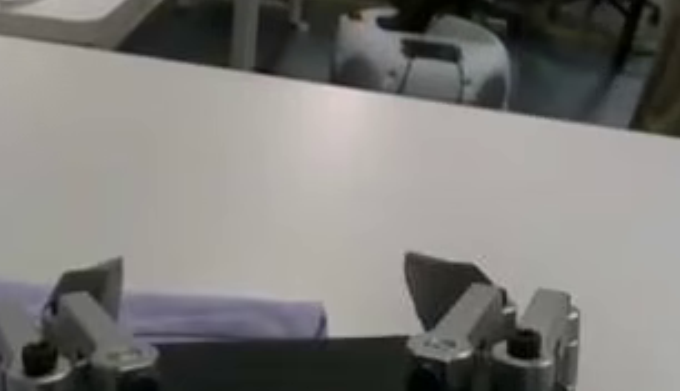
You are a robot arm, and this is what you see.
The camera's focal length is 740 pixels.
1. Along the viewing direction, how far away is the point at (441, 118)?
57.8cm
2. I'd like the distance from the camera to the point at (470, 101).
225.7cm
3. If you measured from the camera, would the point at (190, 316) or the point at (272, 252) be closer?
the point at (190, 316)
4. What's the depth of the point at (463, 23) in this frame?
246.3cm
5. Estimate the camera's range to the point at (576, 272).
43.0cm
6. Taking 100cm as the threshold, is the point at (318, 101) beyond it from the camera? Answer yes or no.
no
